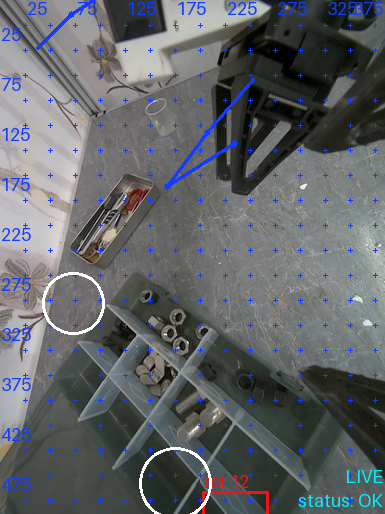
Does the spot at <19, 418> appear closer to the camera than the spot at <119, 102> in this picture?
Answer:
Yes.
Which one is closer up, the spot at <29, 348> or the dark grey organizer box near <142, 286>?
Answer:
The dark grey organizer box near <142, 286>.
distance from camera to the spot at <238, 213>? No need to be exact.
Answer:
About 38 cm.
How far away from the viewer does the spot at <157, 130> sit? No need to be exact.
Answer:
About 54 cm.
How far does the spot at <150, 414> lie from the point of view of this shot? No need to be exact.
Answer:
About 25 cm.
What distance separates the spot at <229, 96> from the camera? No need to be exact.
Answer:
About 19 cm.
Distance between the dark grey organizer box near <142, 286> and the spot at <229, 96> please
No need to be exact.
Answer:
About 28 cm.
